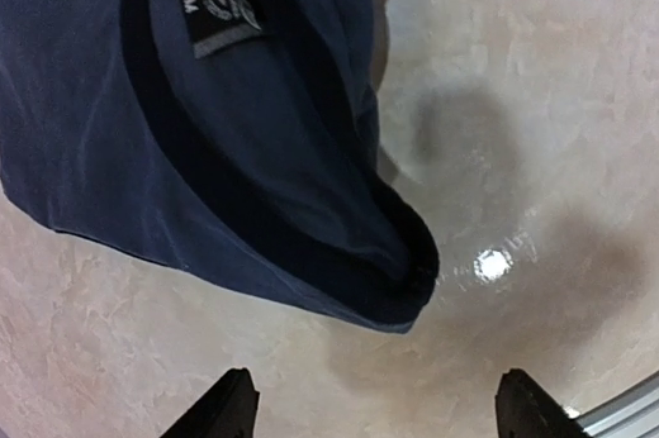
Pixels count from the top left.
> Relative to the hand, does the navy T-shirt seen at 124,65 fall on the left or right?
Left, that's it.
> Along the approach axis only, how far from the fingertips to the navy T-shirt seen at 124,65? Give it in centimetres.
Approximately 8.5 centimetres.
